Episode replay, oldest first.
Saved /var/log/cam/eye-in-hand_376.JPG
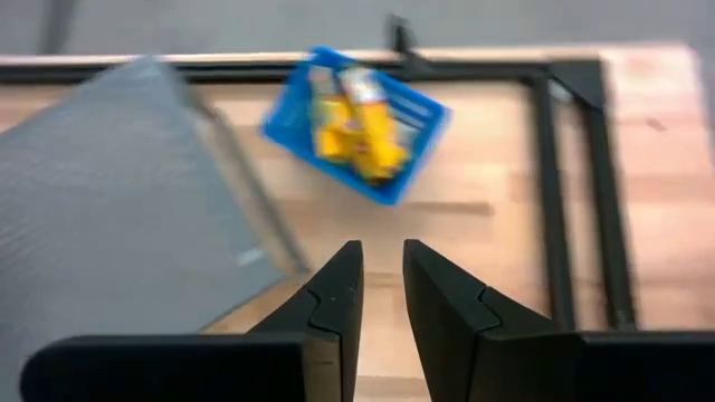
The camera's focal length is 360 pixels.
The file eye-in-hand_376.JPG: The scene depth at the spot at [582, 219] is 38.7 cm.
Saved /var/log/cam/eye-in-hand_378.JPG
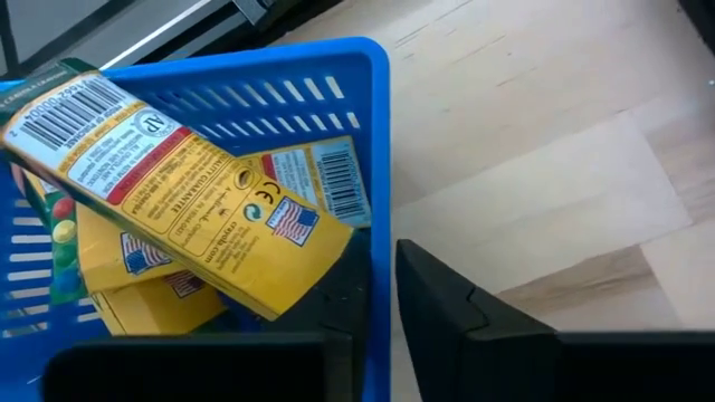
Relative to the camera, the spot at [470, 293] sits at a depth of 7.3 cm.
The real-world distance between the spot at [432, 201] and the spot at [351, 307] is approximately 9.4 cm.
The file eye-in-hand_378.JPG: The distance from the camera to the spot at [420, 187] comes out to 15.5 cm.
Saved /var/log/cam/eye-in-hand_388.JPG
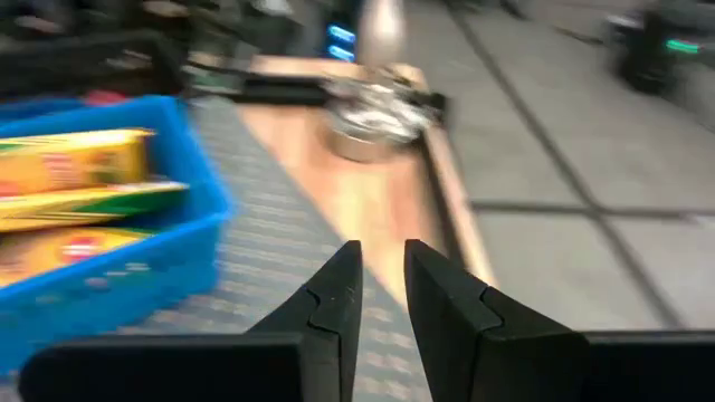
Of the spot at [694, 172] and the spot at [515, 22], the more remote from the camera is the spot at [515, 22].
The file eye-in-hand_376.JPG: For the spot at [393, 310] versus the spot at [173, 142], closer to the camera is the spot at [173, 142].
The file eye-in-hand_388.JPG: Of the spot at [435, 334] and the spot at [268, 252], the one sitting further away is the spot at [268, 252].
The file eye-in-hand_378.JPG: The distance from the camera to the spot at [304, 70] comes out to 10.6 cm.
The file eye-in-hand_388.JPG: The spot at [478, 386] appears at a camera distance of 6.1 cm.
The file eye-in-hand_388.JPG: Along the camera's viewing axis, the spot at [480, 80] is 291.0 cm out.
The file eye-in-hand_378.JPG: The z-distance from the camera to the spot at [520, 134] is 14.6 cm.
